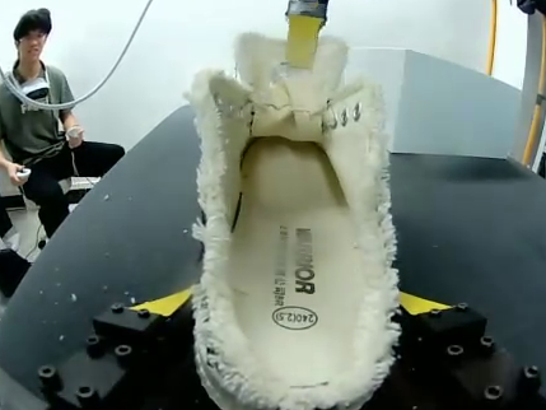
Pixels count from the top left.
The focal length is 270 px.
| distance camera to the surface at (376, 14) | 1208mm. |
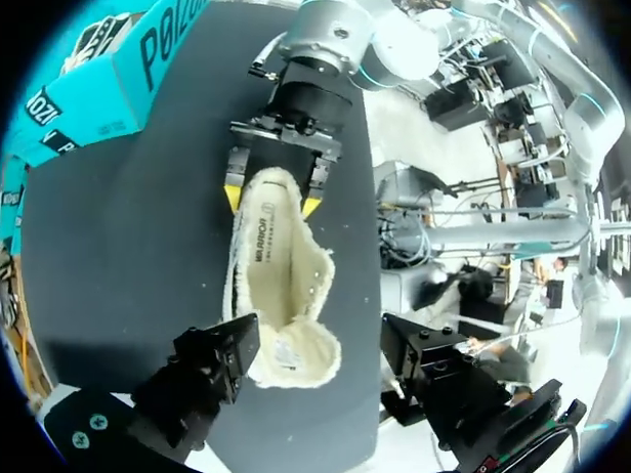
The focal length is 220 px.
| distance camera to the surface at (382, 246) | 1138mm. |
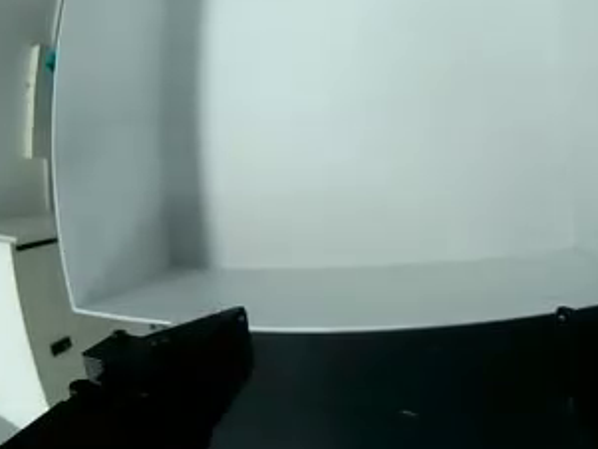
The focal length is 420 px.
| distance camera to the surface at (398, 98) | 317mm. |
